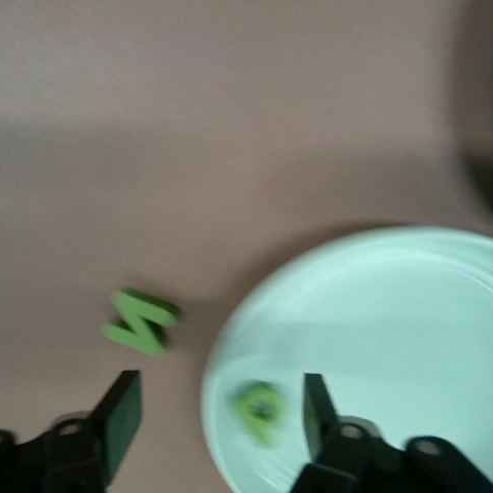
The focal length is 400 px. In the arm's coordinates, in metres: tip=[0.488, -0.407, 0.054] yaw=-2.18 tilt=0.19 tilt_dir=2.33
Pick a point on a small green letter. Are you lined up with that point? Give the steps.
Small green letter: pixel (260, 412)
Going straight down, the gripper lands at: (229, 347)
Gap right in the picture ≈ 0.016 m
Gap up in the picture ≈ -0.044 m
Picture right, in the arm's axes = (cos(yaw), sin(yaw)) = (cos(-2.18), sin(-2.18)) = (-0.572, -0.820)
Picture up, in the arm's axes = (-sin(yaw), cos(yaw)) = (0.820, -0.572)
Move = gap right × picture right + gap up × picture up = 0.016 × (-0.572, -0.820) + (-0.044) × (0.820, -0.572) = (-0.045, 0.012) m
Target = tip + move = (0.488, -0.407) + (-0.045, 0.012) = (0.443, -0.395) m
Distance to move = √((-0.045)² + 0.012²) = 0.047 m
Lined up (within 0.02 m)? 0.047 ≥ 0.02, so no
